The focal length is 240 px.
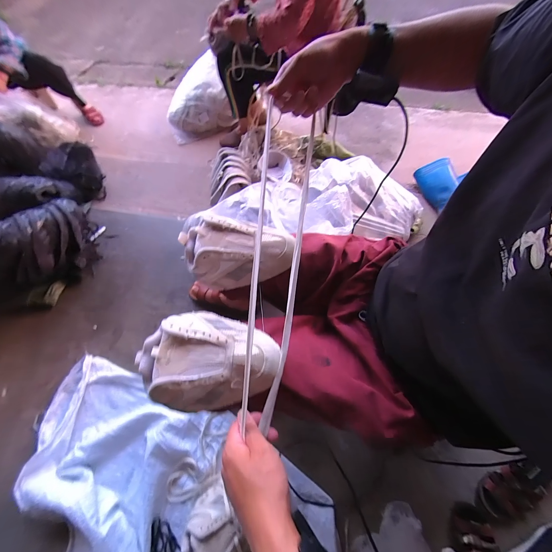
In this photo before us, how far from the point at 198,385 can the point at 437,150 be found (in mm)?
1568

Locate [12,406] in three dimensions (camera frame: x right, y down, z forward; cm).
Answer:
(-84.0, 41.5, 76.8)

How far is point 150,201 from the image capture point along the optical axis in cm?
115.7

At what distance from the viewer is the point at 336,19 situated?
88.7 cm

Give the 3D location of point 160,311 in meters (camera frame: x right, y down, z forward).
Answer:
(-0.443, 0.135, 0.926)

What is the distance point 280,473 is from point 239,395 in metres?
0.128

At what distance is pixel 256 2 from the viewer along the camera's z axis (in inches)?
40.59

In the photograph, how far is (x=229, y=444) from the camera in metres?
0.291

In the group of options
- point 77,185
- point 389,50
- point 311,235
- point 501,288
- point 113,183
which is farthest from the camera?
point 113,183

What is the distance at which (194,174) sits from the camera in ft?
4.246

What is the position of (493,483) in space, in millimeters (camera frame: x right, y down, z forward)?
(549, 524, 617)

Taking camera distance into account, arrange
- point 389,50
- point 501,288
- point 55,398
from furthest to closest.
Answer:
point 55,398, point 389,50, point 501,288

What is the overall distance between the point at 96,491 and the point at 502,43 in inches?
46.74

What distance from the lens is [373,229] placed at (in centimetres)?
82.4

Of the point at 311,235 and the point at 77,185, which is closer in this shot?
the point at 311,235

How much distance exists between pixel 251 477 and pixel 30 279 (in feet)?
3.250

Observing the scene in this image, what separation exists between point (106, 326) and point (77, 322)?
111 millimetres

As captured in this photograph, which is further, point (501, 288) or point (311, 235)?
point (311, 235)

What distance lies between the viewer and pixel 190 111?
1.380 meters

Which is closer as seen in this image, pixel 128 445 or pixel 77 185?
pixel 128 445

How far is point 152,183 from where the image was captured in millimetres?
1227

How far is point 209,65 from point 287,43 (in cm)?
62.8

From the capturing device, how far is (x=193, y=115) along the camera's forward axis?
4.592ft
